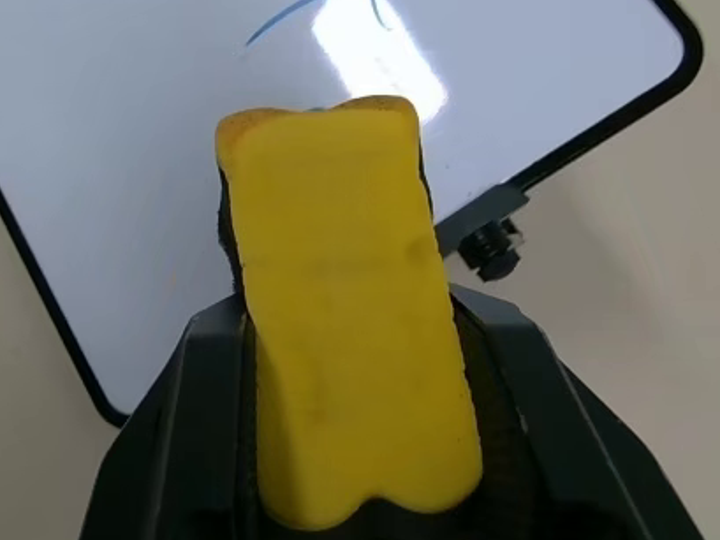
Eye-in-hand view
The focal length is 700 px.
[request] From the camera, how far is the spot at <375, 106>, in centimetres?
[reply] The spot at <375, 106> sits about 10 cm away.
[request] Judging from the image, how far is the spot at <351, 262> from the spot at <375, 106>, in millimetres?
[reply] ~26 mm
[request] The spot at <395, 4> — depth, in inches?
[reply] Its depth is about 8 in.
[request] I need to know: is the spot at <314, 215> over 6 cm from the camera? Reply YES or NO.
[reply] YES.
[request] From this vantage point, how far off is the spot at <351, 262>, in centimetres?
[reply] It's roughly 9 cm from the lens.
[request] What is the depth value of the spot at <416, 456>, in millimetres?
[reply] I'd estimate 77 mm.
